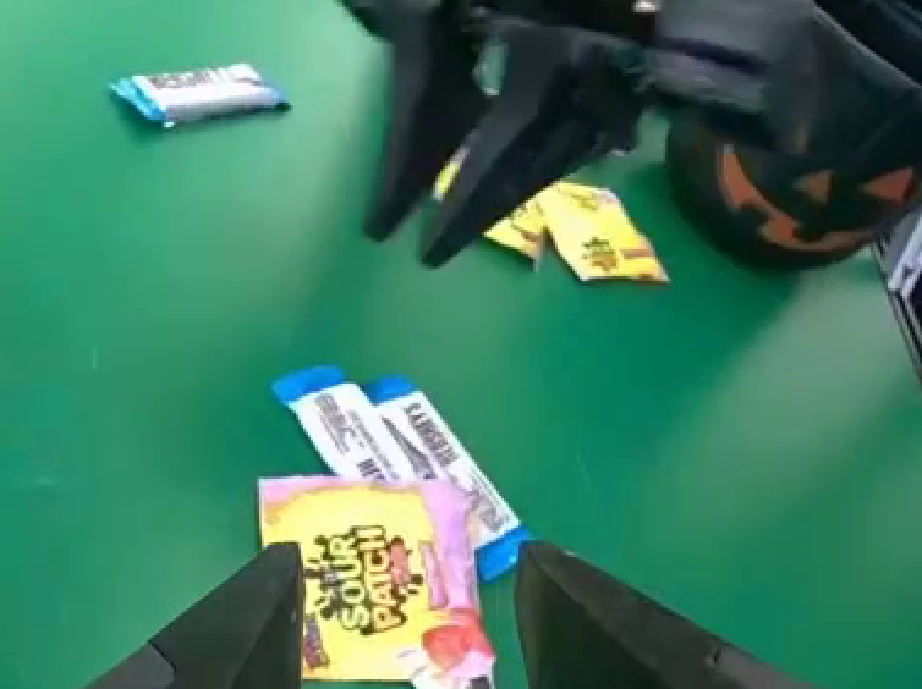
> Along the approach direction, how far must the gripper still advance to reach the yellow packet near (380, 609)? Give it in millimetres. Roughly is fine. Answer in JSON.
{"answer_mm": 147}
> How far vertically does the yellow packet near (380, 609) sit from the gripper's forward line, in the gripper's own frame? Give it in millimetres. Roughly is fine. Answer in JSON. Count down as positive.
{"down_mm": 95}
